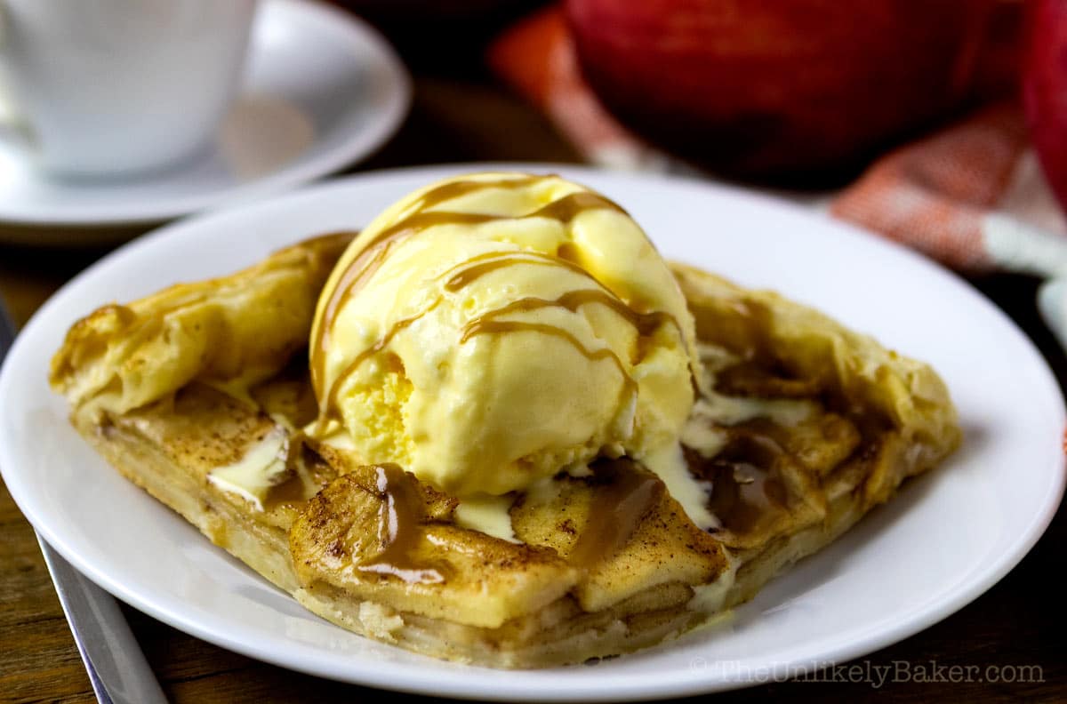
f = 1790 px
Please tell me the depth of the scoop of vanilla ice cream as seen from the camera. Around 10.8 inches.
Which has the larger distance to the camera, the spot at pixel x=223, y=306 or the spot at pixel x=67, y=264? I'd go with the spot at pixel x=67, y=264.
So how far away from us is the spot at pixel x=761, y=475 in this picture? It's 11.2 inches away.
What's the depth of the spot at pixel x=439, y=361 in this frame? It's 10.9 inches away.
